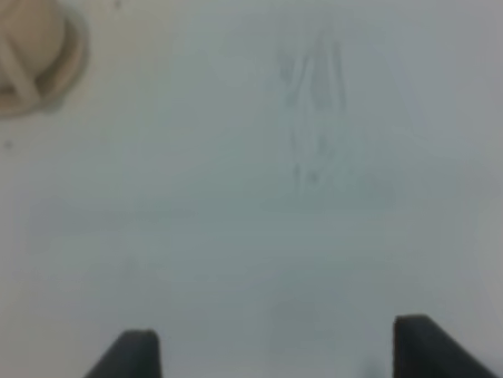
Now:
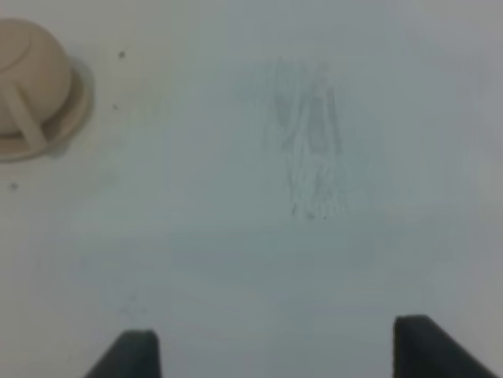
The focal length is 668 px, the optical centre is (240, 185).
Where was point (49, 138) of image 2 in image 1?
[43, 94]
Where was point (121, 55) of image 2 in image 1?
[118, 3]
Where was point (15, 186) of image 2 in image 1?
[9, 143]
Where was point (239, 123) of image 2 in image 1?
[241, 78]
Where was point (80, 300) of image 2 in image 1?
[78, 262]
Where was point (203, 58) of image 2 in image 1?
[202, 8]
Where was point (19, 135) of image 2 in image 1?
[12, 90]
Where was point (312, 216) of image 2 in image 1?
[315, 178]
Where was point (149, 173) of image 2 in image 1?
[147, 131]
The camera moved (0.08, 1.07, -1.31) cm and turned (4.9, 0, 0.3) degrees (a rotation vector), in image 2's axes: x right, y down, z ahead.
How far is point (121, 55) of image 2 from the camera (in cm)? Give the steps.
Same point in image 1: (118, 3)
Lens distortion: small
Without the rotation = (118, 3) rotated by (-4.9, 0, -0.3) degrees = (120, 64)
Disparity in y = 64 - 55 = 9 px, too small to triangulate
Depth by eye ≈ 55.8 cm
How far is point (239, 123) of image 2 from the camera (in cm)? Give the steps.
Same point in image 1: (241, 78)
Lens distortion: small
Without the rotation = (241, 78) rotated by (-4.9, 0, -0.3) degrees = (241, 136)
Disparity in y = 136 - 123 = 13 px
Pixels from centre = 136 - 185 = -49 px
Depth = (focal length · move down - pixels from centre · move ahead) / disparity = (668 · 1.07 - (-49) · (-1.31)) / 13 = (714.76 - 64.19) / 13 = 650.57 / 13 = 50.0 cm
